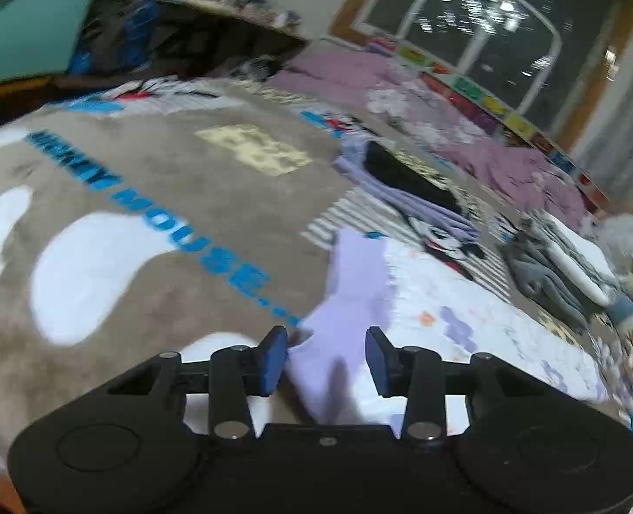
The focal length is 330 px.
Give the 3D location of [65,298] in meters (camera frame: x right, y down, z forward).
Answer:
(-0.147, 0.023, 0.147)

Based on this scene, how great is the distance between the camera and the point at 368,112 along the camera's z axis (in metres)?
1.25

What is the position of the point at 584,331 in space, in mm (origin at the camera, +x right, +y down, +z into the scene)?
(544, 152, 482)

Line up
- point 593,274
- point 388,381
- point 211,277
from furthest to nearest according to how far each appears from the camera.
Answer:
point 593,274
point 211,277
point 388,381

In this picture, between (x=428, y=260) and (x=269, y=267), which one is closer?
(x=269, y=267)

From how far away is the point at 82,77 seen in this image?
67.1 centimetres

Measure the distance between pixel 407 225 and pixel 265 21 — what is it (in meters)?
1.45

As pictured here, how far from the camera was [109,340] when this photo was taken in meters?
0.14

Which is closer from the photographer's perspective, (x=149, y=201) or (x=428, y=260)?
(x=149, y=201)

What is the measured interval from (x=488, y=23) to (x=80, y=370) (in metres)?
1.99

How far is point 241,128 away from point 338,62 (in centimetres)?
121.7

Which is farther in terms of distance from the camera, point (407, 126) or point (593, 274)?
point (407, 126)

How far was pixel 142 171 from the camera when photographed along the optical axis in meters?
0.27

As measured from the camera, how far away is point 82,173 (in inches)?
9.12

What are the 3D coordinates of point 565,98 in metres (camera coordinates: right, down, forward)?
(1.396, -0.905, 1.267)

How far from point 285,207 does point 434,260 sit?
170mm

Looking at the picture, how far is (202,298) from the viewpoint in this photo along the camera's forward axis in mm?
199

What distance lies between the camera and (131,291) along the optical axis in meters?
0.18

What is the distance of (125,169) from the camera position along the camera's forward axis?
263 millimetres

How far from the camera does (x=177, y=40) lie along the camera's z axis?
95.0cm

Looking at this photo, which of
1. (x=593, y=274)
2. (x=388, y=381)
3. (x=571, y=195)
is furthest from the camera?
(x=571, y=195)

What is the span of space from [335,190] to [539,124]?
166.7cm

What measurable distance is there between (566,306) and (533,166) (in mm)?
1229
